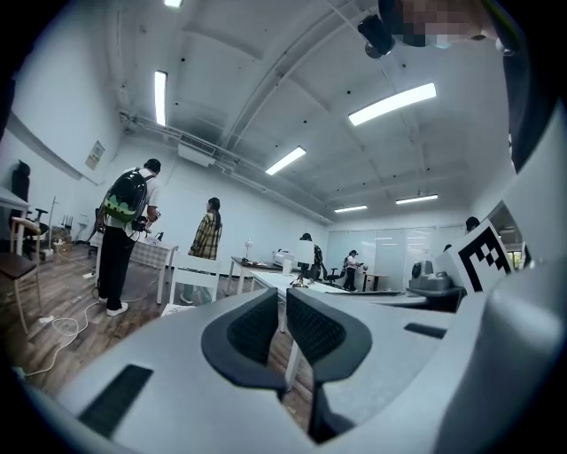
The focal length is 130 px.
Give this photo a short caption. Gripper's view of a busy workroom
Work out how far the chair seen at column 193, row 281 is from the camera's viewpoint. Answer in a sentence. The camera depth at the chair seen at column 193, row 281 is 2.9 ft.
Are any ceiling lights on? Yes, several ceiling lights are on.
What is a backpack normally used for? It is used for carrying belongings on your back.
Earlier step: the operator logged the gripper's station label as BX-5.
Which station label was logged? The logged station label was BX-5.
